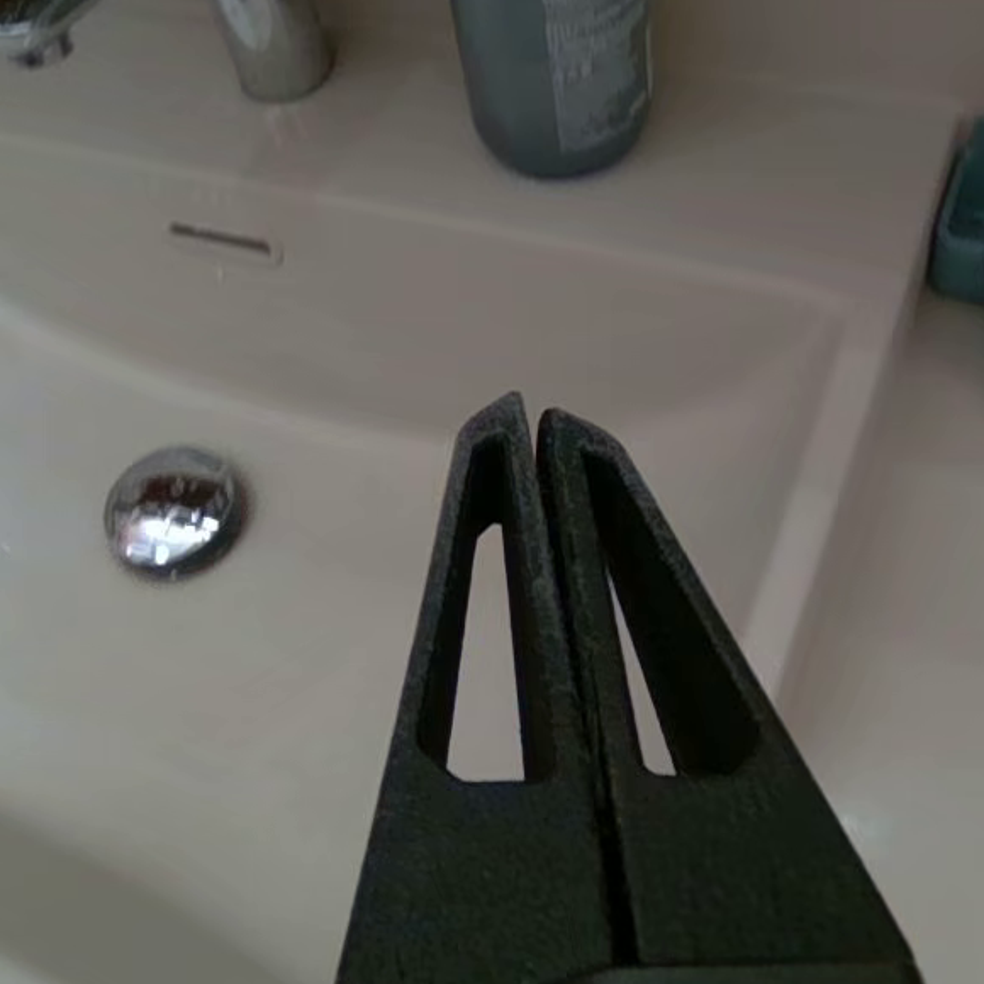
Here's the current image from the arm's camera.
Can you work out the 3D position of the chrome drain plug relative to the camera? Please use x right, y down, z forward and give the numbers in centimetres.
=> (-13.5, 1.2, 52.0)
